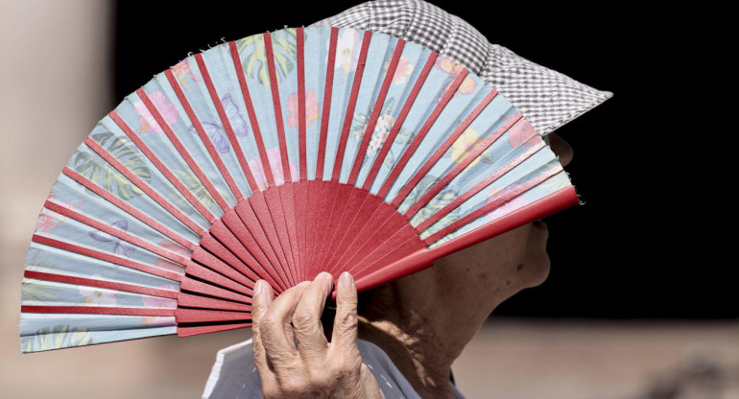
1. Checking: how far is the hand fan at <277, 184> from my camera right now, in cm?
90.8
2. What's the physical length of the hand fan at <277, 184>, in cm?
39.0
